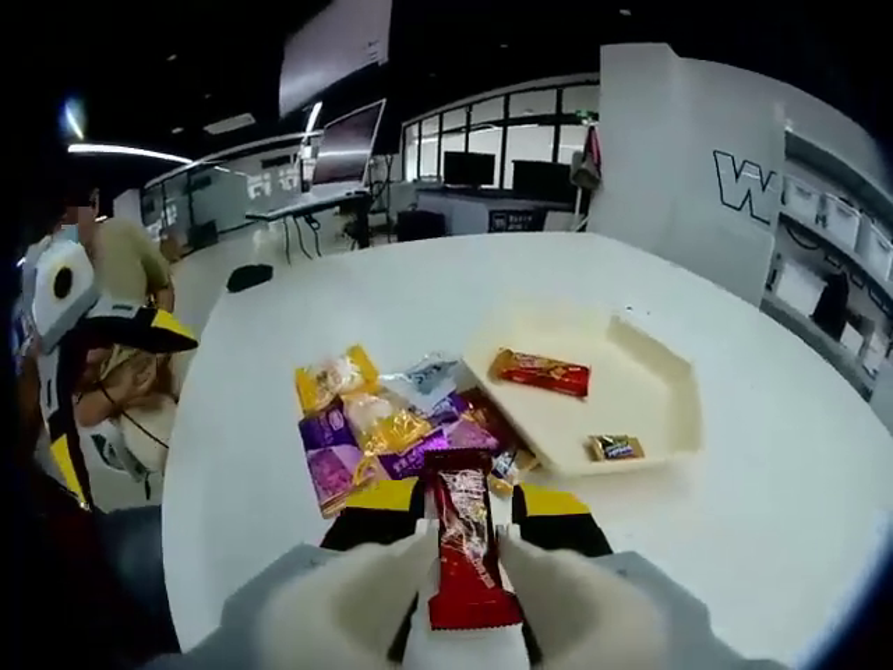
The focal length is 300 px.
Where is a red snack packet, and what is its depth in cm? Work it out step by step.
Position in the image: (522, 369)
Endpoints: (493, 362), (588, 383)
Apparent size = sqrt((588 - 493)^2 + (383 - 362)^2) = 97 px
Actual size ≈ 8.2 cm
Distance = focal length * actual size / apparent size = 300 * 8.2 / 97 = 25.4 cm
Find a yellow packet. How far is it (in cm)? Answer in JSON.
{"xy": [349, 373], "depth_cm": 22.9}
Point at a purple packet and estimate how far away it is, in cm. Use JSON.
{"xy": [401, 466], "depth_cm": 16.4}
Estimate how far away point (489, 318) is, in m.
0.353
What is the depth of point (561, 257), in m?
0.617
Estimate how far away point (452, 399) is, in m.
0.216
